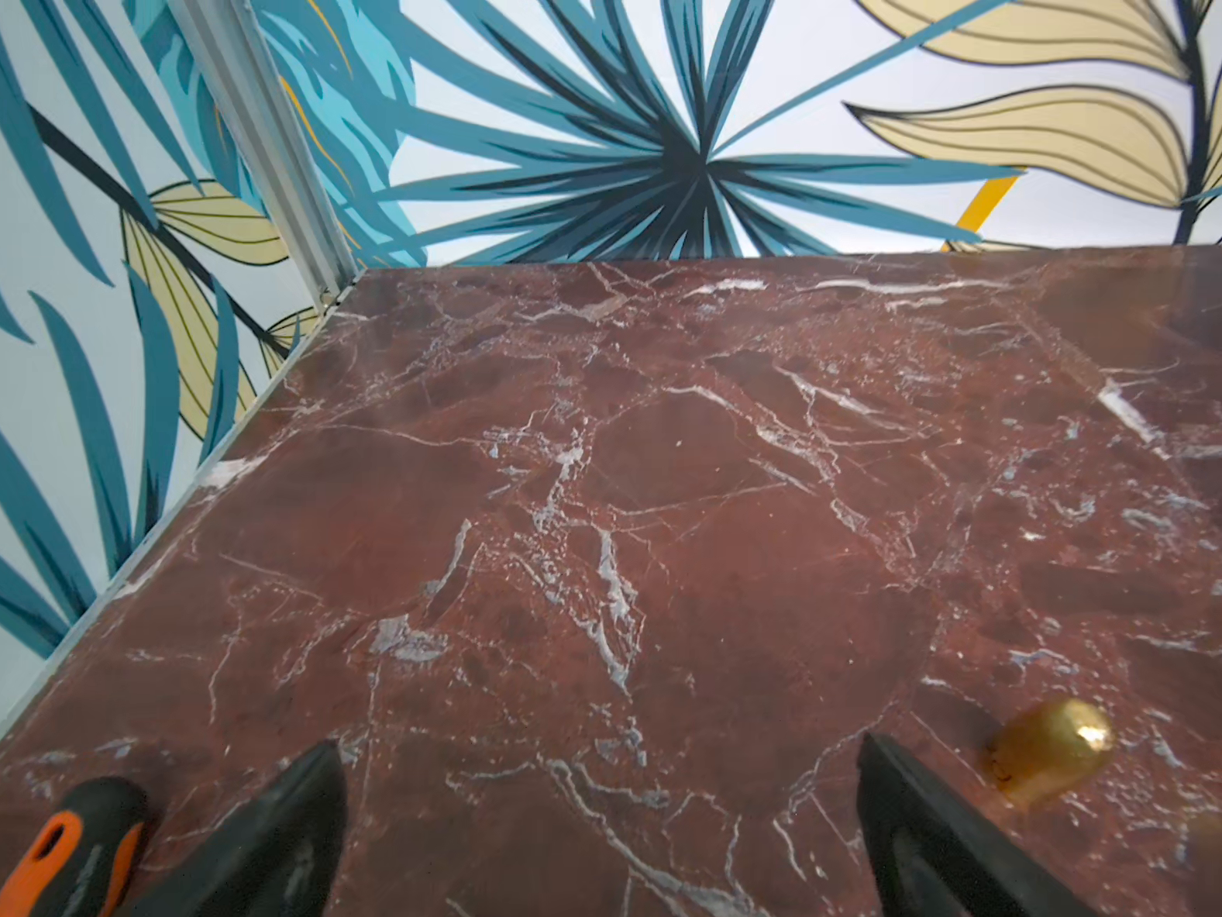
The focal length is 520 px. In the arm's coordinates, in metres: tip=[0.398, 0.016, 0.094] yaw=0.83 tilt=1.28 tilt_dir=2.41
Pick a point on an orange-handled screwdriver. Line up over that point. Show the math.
Orange-handled screwdriver: pixel (63, 854)
Spot straight below the gripper: (612, 865)
Error right in the picture ≈ -0.151 m
Error up in the picture ≈ 0.000 m
Picture right, in the arm's axes = (cos(yaw), sin(yaw)) = (cos(0.83), sin(0.83)) = (0.675, 0.738)
Picture up, in the arm's axes = (-sin(yaw), cos(yaw)) = (-0.738, 0.675)
Move = error right × picture right + error up × picture up = -0.151 × (0.675, 0.738) + 0.000 × (-0.738, 0.675) = (-0.102, -0.111) m
Goal = tip + move = (0.398, 0.016) + (-0.102, -0.111) = (0.296, -0.095) m
Distance to move = √((-0.102)² + (-0.111)²) = 0.151 m
Lined up already (within 0.02 m)? 0.151 ≥ 0.02, so no
